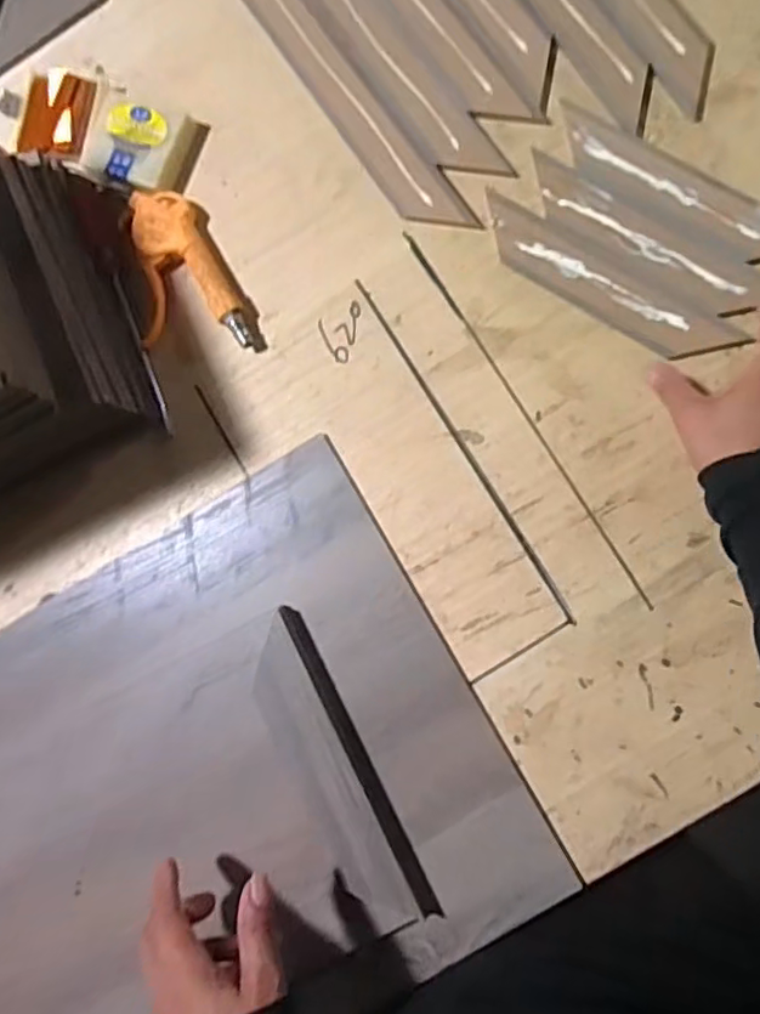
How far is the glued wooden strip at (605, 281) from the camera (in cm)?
52.3
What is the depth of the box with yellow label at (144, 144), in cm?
58.1
